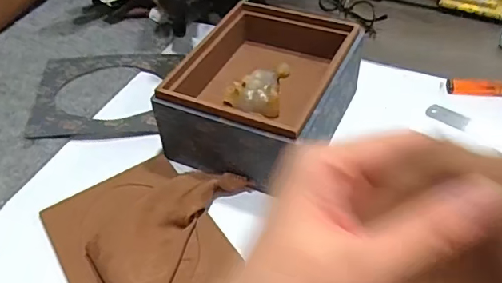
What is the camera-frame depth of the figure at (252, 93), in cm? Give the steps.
Opposite edges: (224, 98), (279, 112)
True size parallel to the image plane ≈ 6.8 cm
Size in the image = √((279 − 224)² + (112 − 98)²) = 57 px
Focal length ≈ 480 px
Depth = focal length × true size ÷ size in the image = 480 × 6.8 ÷ 57 = 57.3 cm
